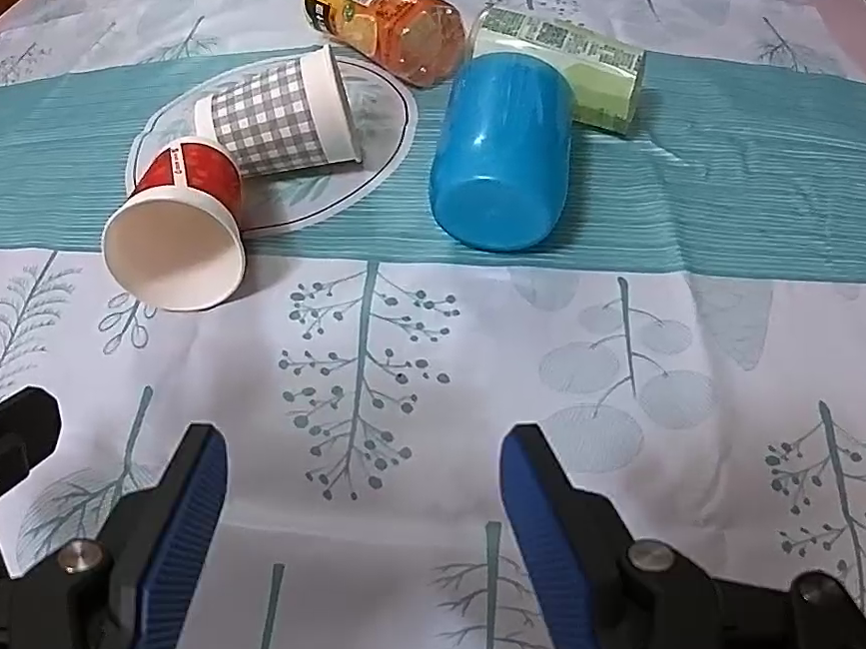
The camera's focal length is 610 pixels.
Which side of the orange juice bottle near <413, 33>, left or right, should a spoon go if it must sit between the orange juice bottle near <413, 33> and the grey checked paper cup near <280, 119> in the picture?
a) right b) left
b)
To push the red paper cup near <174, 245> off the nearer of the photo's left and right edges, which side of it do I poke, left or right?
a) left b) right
b)
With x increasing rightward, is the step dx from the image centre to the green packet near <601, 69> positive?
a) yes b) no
a)
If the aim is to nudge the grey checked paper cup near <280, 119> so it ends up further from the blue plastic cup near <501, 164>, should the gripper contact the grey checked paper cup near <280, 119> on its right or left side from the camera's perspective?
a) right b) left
a)
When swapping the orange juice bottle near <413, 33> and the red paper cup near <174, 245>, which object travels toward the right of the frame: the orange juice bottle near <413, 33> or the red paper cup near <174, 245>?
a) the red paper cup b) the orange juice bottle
a)
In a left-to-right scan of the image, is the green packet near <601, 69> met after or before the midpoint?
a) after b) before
a)
